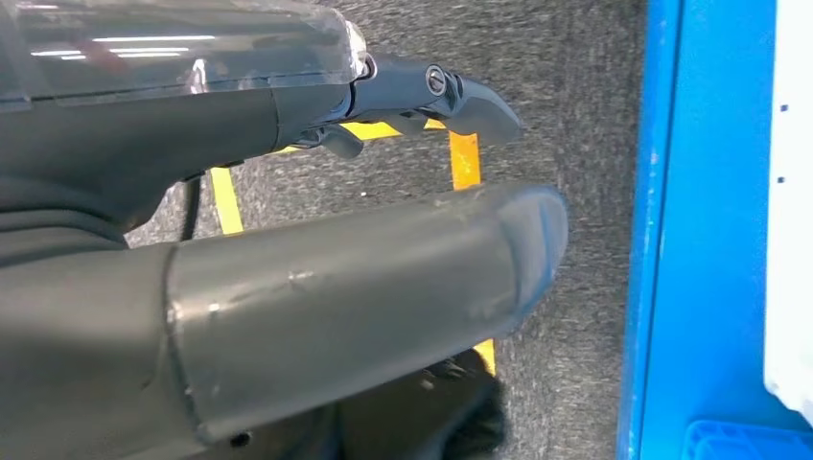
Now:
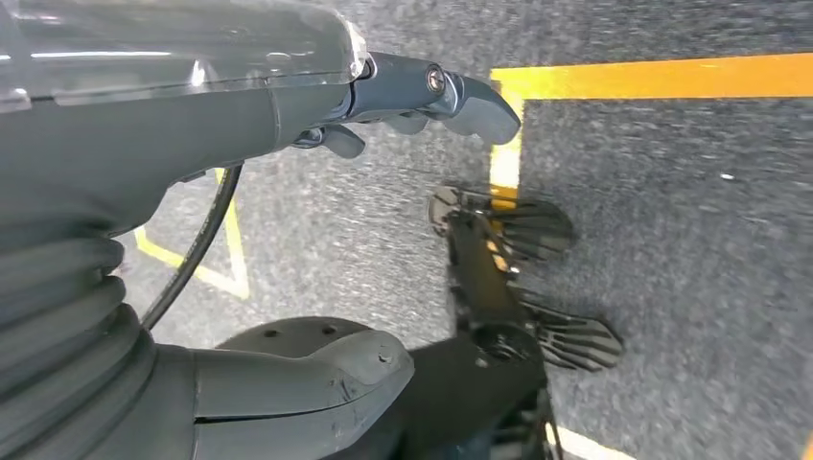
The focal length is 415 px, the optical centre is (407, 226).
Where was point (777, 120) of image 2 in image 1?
[526, 115]
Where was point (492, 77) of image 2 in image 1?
hidden
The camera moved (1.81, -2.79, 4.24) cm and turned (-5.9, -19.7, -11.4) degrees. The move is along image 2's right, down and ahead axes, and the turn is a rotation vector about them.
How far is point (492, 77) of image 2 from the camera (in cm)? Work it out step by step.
Same point in image 1: hidden, so can't triangulate
Depth by eye ≈ 25.5 cm
